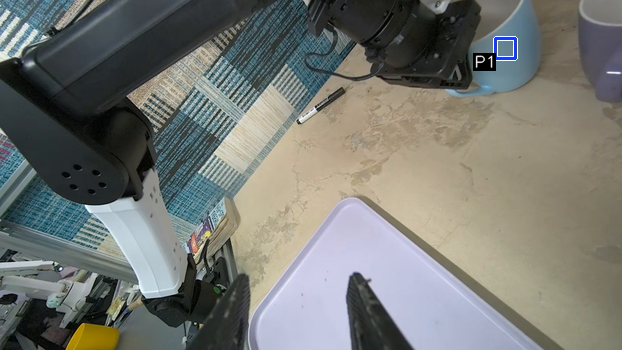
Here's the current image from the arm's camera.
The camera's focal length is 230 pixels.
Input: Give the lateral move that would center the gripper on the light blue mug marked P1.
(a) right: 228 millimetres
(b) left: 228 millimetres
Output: a
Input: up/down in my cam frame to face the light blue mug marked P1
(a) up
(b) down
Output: a
